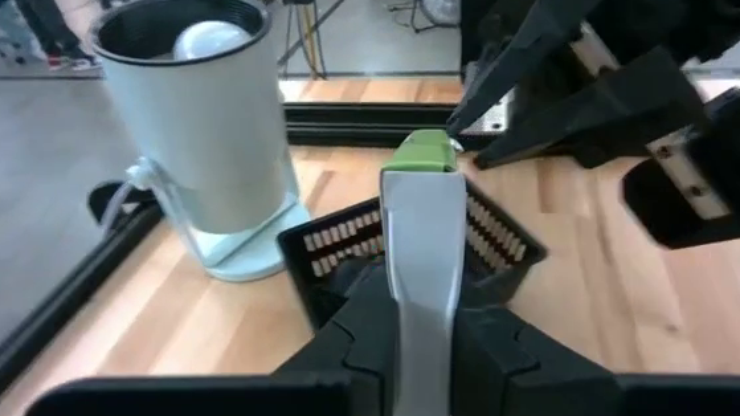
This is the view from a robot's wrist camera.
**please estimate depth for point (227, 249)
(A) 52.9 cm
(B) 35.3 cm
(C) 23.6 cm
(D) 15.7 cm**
(B)

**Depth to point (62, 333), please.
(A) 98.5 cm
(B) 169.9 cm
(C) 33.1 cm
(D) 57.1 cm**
(C)

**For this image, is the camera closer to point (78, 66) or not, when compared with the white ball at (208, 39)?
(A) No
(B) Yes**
(A)

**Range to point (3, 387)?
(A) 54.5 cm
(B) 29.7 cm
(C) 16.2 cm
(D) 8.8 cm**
(B)

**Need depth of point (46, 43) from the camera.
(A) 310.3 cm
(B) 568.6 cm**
(A)

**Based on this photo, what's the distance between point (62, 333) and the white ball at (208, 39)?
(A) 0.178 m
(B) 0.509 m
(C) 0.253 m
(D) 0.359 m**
(C)

